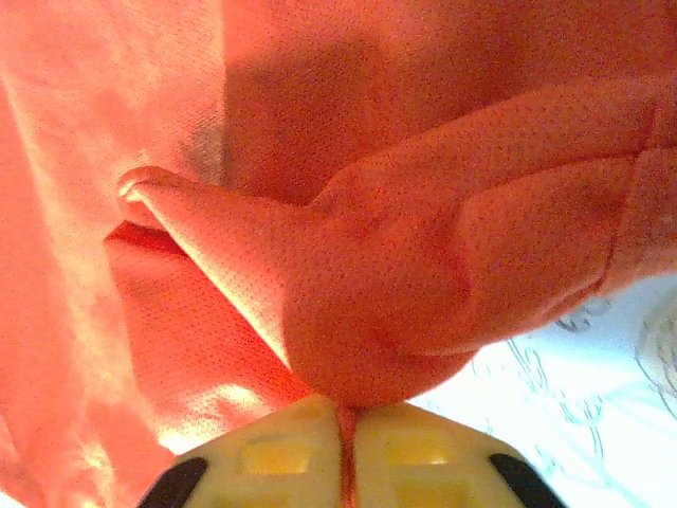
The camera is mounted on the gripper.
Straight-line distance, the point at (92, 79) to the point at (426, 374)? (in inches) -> roughly 6.4 inches
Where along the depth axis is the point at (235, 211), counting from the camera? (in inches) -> roughly 3.6 inches
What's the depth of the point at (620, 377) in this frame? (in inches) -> roughly 3.6 inches
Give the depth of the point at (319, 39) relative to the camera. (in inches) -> roughly 4.1 inches
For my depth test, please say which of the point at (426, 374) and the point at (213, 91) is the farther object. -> the point at (213, 91)
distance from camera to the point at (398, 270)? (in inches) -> roughly 3.0 inches
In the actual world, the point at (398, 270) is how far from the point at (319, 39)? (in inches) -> roughly 2.5 inches
